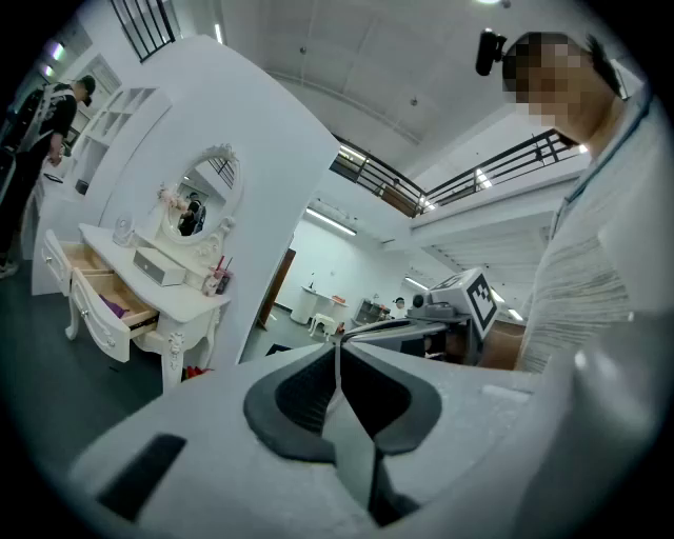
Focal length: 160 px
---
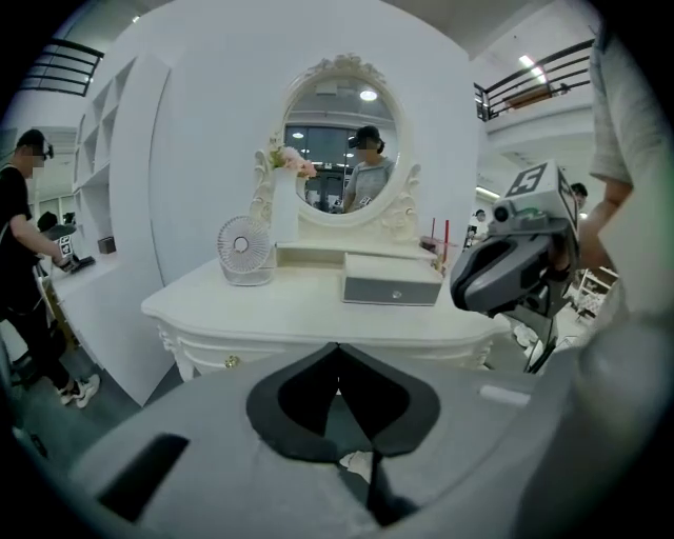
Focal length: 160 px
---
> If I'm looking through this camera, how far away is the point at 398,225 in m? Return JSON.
{"result_m": 0.59}
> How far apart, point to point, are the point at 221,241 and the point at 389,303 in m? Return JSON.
{"result_m": 0.45}
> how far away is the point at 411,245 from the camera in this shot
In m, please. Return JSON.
{"result_m": 0.63}
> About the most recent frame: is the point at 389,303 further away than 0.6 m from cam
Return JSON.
{"result": false}
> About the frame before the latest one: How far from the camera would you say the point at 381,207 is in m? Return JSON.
{"result_m": 2.83}
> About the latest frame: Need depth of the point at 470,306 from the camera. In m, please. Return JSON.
{"result_m": 0.10}
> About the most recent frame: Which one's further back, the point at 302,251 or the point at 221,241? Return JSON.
{"result": "point at 302,251"}
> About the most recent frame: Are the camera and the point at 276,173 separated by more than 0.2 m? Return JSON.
{"result": true}
